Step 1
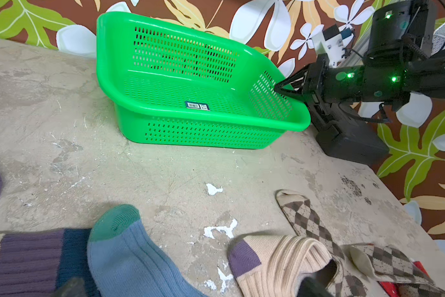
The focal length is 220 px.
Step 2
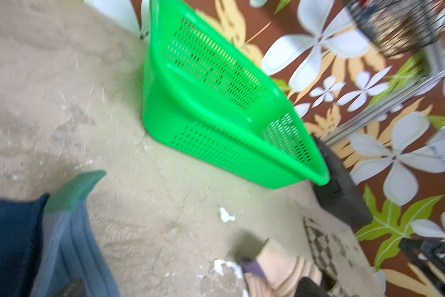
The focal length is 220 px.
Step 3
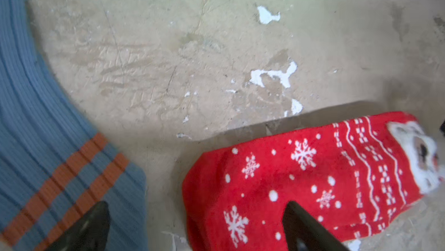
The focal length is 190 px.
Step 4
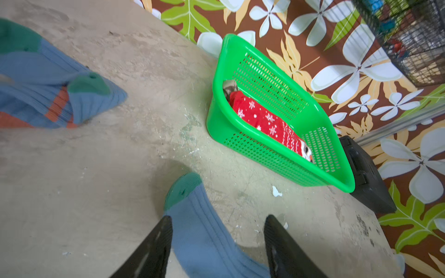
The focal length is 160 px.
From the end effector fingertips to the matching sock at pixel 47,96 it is 21.7 cm.
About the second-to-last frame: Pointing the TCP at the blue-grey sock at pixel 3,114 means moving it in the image up.
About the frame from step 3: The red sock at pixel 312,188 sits 10.2 cm from the gripper's fingertips.
